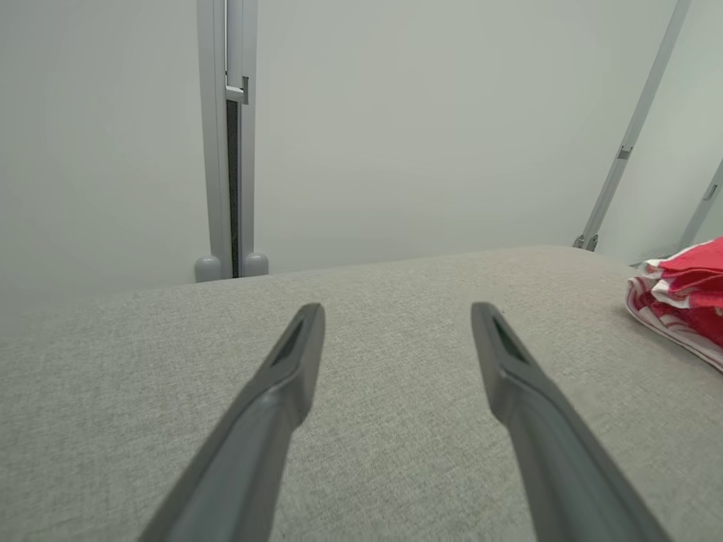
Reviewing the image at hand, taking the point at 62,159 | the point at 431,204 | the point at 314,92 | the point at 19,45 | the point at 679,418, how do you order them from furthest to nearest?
the point at 431,204, the point at 314,92, the point at 62,159, the point at 19,45, the point at 679,418

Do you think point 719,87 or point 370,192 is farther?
point 719,87

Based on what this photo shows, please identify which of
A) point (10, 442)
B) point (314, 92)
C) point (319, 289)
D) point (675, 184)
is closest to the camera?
point (10, 442)

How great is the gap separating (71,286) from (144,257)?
98mm

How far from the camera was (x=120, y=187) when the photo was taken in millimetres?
522

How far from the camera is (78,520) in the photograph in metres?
0.132

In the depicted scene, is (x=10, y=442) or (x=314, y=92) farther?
(x=314, y=92)

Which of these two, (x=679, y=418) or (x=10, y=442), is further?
(x=679, y=418)

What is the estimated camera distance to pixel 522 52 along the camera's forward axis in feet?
2.308

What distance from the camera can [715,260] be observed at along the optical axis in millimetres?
258

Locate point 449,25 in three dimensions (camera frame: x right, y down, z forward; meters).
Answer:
(0.149, -0.415, 0.618)

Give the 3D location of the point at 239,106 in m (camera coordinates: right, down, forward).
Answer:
(-0.170, -0.231, 0.547)

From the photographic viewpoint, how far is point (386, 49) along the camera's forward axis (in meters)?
0.592

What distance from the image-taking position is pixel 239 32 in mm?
504

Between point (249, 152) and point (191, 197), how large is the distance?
10.7 cm

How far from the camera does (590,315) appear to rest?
31.0 centimetres

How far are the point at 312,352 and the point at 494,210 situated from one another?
869 mm

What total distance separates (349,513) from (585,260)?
0.469 metres

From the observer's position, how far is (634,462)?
0.169 metres

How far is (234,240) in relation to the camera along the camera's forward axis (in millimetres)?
645

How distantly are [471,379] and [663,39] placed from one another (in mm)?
1129

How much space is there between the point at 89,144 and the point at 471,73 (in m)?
0.608

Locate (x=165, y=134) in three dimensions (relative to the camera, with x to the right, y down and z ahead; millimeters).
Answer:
(-255, -179, 519)
